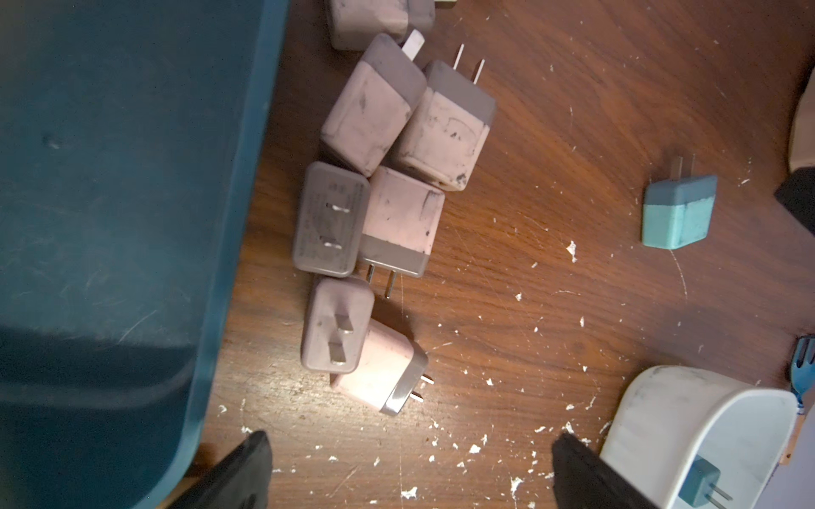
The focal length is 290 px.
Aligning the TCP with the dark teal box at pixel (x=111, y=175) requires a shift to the left.
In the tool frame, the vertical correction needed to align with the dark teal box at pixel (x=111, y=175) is 0.065 metres up.
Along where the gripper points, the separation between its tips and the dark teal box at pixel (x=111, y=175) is 0.065 metres.
